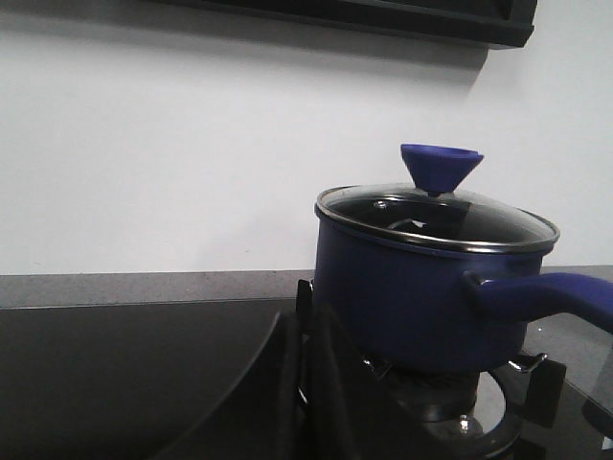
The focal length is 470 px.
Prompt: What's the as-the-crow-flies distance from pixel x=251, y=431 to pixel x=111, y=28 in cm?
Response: About 52.2 centimeters

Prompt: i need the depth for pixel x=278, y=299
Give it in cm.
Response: About 53.2 centimeters

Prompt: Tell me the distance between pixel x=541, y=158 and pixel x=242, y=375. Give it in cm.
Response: About 69.0 centimeters

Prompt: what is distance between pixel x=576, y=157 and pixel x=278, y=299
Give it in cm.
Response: About 48.1 centimeters

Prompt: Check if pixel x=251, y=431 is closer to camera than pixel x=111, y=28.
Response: Yep

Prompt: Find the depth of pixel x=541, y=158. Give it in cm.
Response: About 67.3 centimeters

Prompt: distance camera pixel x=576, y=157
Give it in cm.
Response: About 68.7 centimeters

